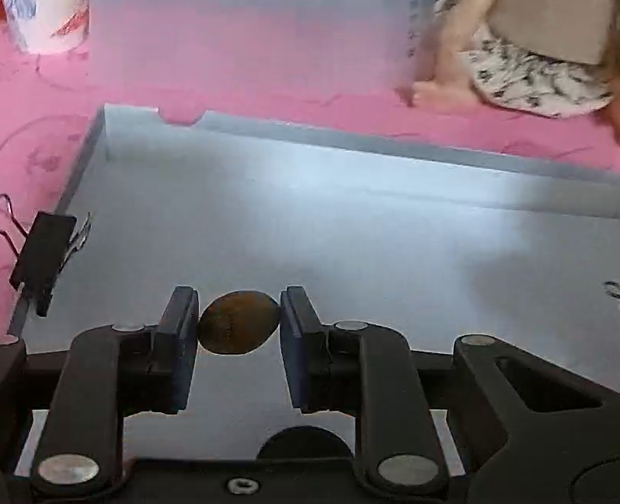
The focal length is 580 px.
The range from the camera to the spot at 61,434 is 6.8 cm.
Ranking the spot at 315,113 and the spot at 155,159 by depth, the farther comes out as the spot at 315,113.
The direct distance between the spot at 82,425 and the spot at 376,219 works out to 21.5 cm.
Between the spot at 376,219 and the spot at 82,425, the more distant from the lens is the spot at 376,219.
The spot at 155,159 and the spot at 61,434 are 21.2 cm apart.
As far as I can tell, the spot at 428,231 is 27.5 cm from the camera.
From where the picture was taken, the spot at 258,152 is about 26.8 cm away.
